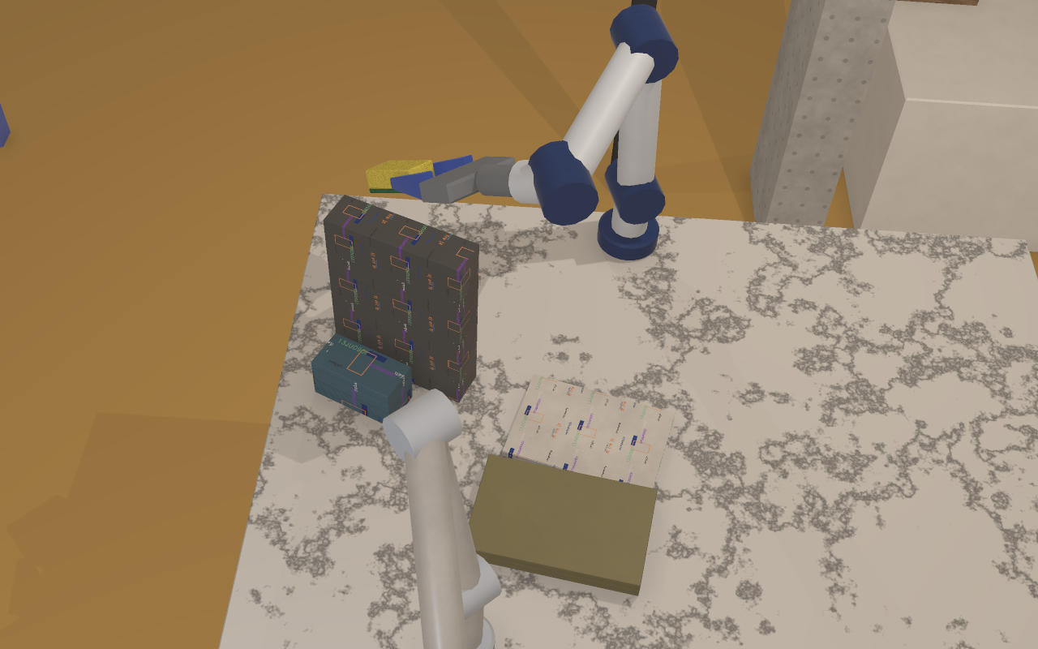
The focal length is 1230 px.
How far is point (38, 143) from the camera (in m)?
3.10
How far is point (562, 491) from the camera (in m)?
1.67
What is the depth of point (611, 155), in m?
3.16
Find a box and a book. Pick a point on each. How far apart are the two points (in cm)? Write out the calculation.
Box: pixel (362, 378), depth: about 172.7 cm
Book: pixel (589, 432), depth: about 175.6 cm
Gap across the image: about 33.1 cm
Depth gap = 175.6 - 172.7 = 2.9 cm
Straight-line distance = sqrt(gap across the image^2 + depth gap^2) = sqrt(33.1^2 + 2.9^2) = 33.2 cm
